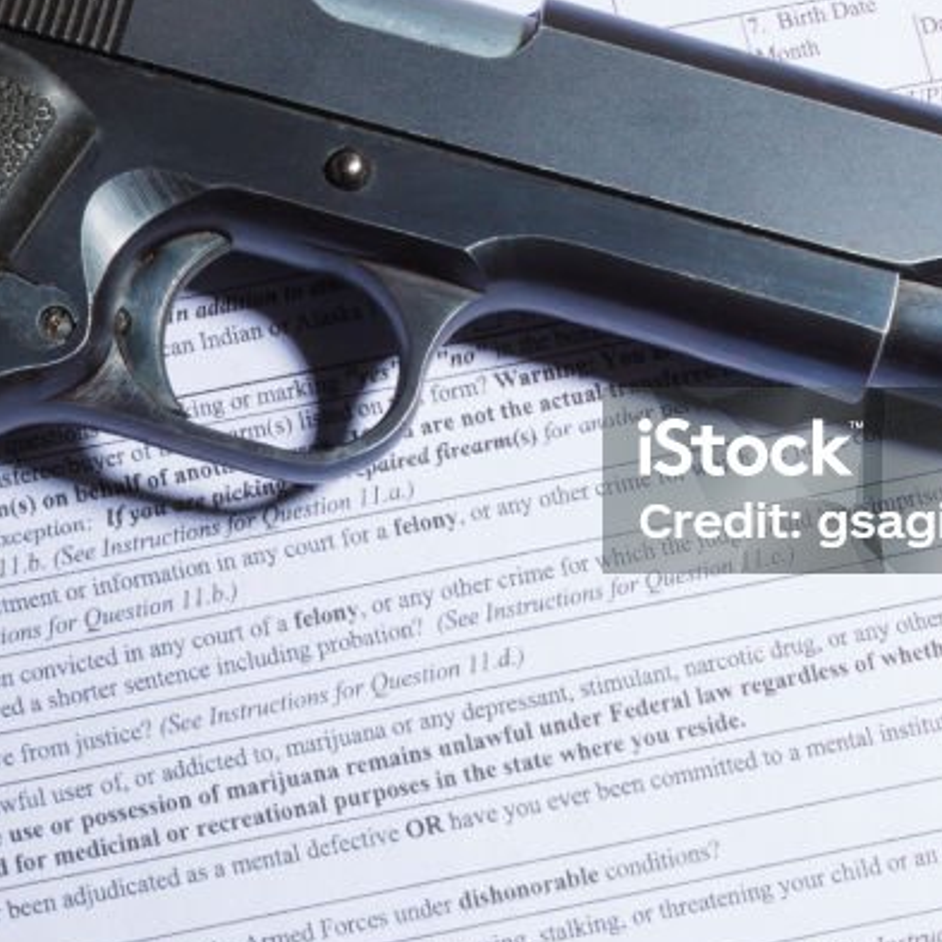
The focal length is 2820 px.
The scene depth at the pistol is 34.5 centimeters.
The longest visible dimension of the trigger is 2.2 centimeters.
To fit around the trigger guard, the fingers should spread 3.4 centimeters.
The breadth of the trigger is about 0.7 centimeters.
